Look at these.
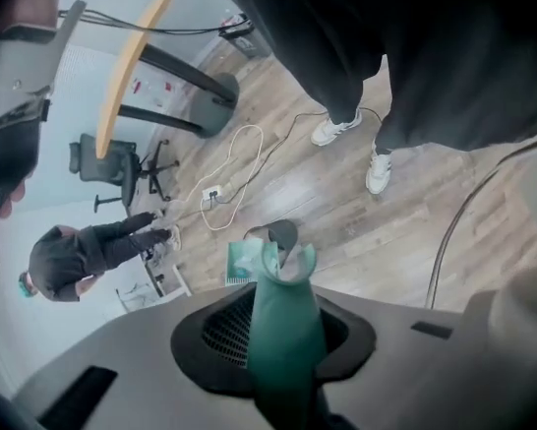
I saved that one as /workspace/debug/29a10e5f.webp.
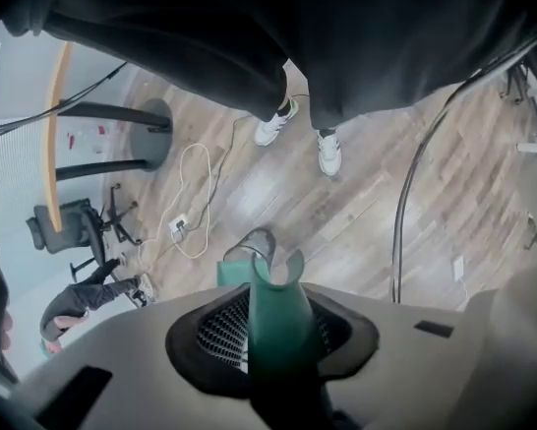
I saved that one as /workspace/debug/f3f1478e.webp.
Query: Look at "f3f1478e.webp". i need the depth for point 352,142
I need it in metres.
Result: 0.616 metres.
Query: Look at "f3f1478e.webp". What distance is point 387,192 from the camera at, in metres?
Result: It's 0.646 metres away.
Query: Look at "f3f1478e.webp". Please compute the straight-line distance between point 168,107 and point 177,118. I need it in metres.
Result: approx 0.147 metres
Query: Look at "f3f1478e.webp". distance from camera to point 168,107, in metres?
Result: Looks like 0.766 metres.
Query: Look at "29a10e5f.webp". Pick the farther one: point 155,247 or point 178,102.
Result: Point 155,247 is farther.
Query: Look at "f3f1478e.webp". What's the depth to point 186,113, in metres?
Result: Its depth is about 0.752 metres.
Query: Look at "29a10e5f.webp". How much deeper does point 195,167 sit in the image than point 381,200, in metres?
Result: 0.523 metres behind.
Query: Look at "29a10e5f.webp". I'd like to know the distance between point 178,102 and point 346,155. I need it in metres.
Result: Looks like 1.637 metres.
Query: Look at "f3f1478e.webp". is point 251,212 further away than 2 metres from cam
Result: no
